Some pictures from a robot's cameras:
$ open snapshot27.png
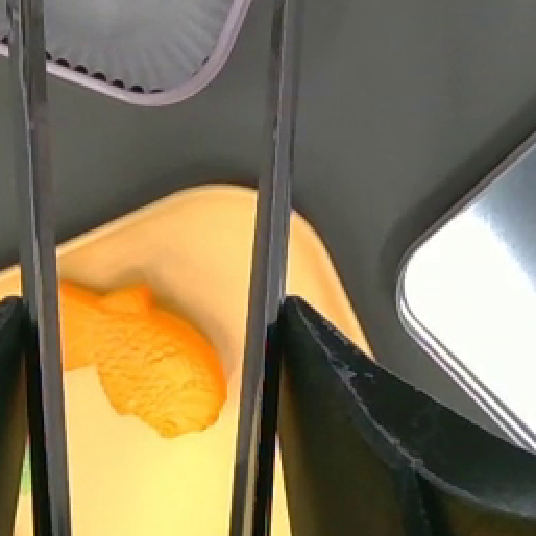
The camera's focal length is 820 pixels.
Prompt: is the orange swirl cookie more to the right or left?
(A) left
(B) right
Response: (A)

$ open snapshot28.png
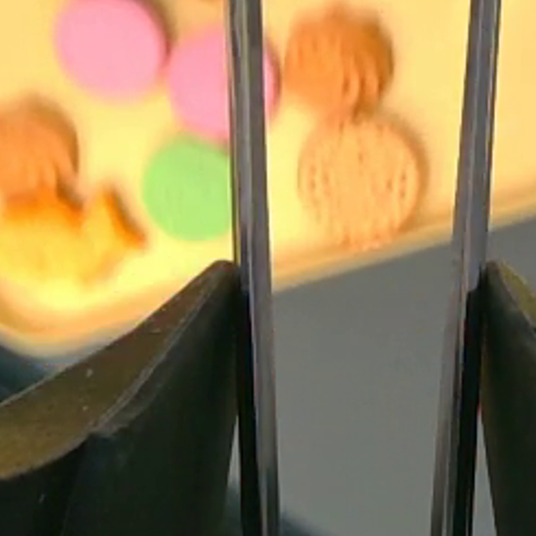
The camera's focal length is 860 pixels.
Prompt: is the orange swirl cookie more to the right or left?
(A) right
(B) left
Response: (A)

